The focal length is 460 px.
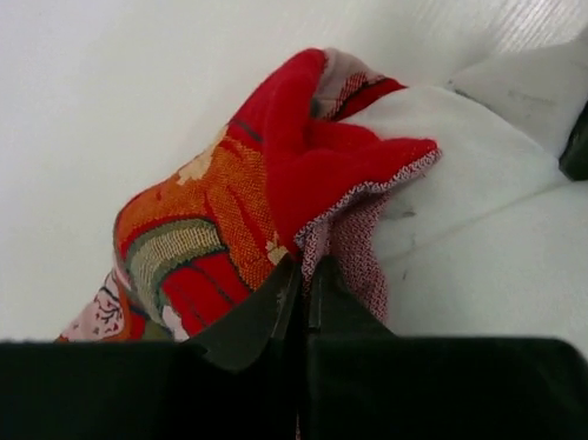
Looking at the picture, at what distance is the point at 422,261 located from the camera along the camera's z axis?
17.3 cm

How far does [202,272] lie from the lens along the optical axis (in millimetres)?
166

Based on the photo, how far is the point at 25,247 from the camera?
0.33 metres

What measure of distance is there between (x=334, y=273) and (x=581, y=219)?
0.10 metres

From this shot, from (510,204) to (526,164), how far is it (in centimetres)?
1.5

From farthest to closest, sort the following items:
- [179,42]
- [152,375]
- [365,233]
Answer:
1. [179,42]
2. [365,233]
3. [152,375]

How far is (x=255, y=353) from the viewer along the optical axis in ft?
0.23

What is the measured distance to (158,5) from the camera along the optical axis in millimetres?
287

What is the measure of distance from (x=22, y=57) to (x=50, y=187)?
94 mm

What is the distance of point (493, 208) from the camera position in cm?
16.3

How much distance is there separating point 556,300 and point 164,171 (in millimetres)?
228

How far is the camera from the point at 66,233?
1.034ft

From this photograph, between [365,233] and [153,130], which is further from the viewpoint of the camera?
[153,130]

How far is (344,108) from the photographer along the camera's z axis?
0.18 meters

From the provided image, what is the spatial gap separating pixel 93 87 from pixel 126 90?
0.03 meters

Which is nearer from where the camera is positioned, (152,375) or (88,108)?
(152,375)

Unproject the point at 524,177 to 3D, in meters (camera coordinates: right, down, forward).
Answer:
(0.082, -0.015, 0.157)

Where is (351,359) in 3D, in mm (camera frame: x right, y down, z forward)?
(4, 10, 33)

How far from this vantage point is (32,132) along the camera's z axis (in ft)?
1.06

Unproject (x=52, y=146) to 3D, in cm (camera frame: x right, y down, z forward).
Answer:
(-16.4, -5.0, 31.7)

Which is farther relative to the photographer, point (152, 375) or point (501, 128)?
point (501, 128)

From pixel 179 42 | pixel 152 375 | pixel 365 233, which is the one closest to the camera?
pixel 152 375

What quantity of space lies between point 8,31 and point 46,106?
0.06 m
